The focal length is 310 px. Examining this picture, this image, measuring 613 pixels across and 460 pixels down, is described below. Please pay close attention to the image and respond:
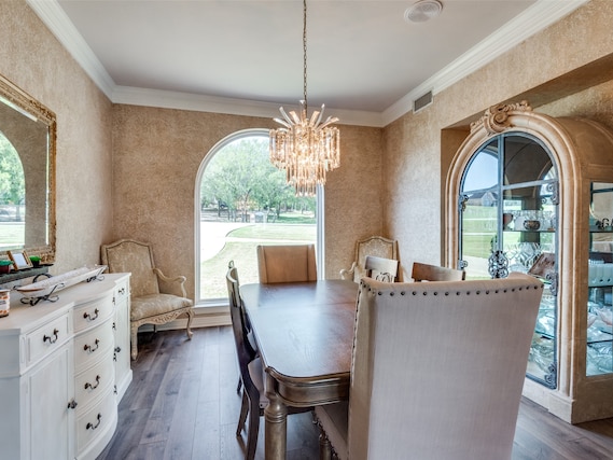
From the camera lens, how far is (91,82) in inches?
116

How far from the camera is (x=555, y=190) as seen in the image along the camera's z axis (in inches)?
83.6

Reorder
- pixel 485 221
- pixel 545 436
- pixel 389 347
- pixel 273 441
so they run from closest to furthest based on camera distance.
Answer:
pixel 389 347, pixel 273 441, pixel 545 436, pixel 485 221

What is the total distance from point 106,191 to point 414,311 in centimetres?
354

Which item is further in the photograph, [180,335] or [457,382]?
[180,335]

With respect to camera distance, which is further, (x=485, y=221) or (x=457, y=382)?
(x=485, y=221)

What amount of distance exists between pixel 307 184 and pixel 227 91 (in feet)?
6.85

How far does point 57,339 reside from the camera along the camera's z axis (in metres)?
1.42

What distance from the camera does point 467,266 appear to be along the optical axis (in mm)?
2957

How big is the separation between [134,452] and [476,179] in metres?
3.19

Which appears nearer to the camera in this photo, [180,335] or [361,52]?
[361,52]

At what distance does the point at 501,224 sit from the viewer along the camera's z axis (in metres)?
2.56

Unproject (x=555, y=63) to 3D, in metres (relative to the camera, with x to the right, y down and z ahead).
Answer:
(1.73, -1.16, 2.19)

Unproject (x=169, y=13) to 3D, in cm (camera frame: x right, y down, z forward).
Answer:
(-101, -160, 227)

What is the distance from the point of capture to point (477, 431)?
107 cm

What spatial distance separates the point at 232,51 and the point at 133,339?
9.34 ft

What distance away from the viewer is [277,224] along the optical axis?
14.2ft

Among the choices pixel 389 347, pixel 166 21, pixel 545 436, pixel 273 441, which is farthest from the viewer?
pixel 166 21

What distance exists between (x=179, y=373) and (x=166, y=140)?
2608 mm

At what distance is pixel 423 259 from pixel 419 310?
2.89 meters

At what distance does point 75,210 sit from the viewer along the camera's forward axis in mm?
2599

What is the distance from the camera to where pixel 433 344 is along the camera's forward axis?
959mm

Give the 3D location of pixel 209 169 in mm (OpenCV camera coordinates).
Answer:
(-1255, -778, 3980)
